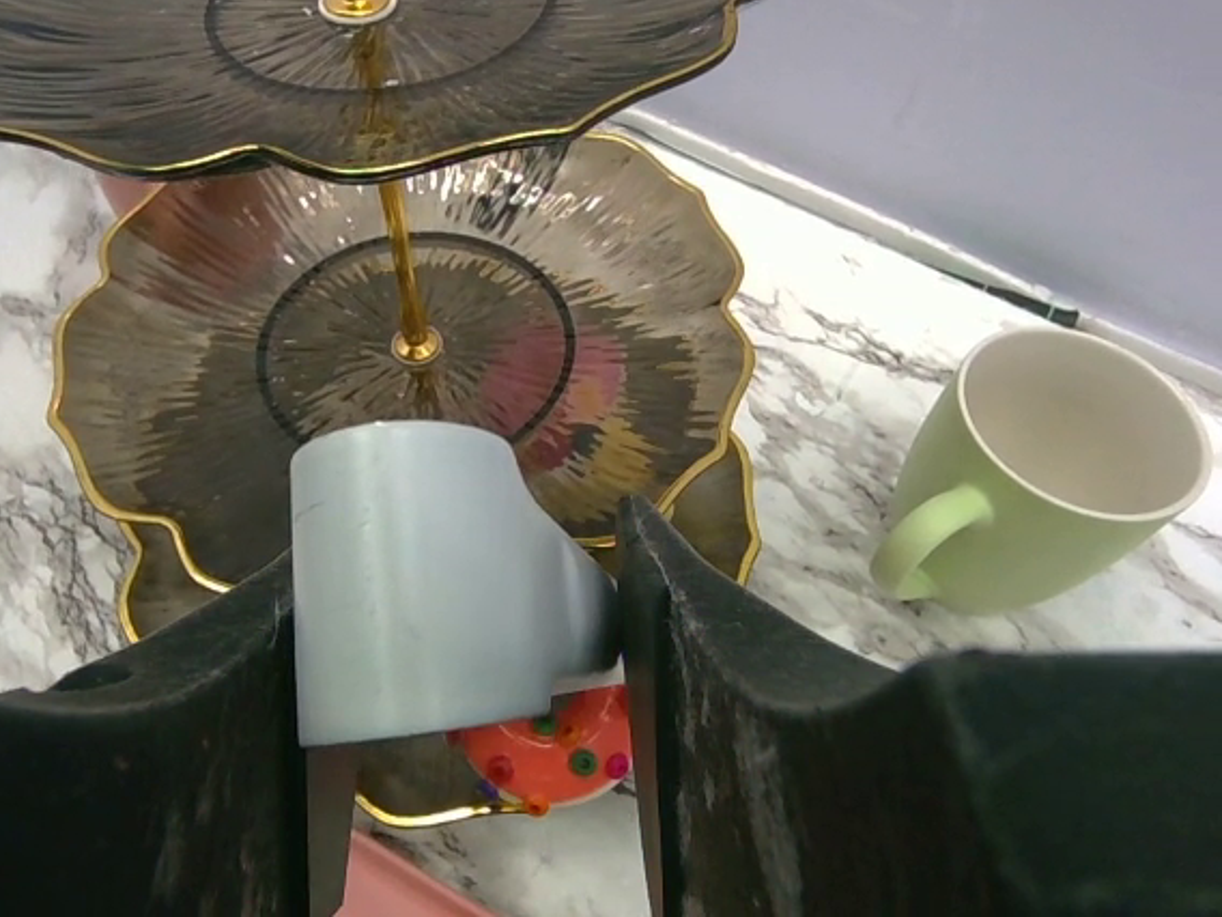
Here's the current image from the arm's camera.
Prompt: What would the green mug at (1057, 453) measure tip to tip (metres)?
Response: 0.112 metres

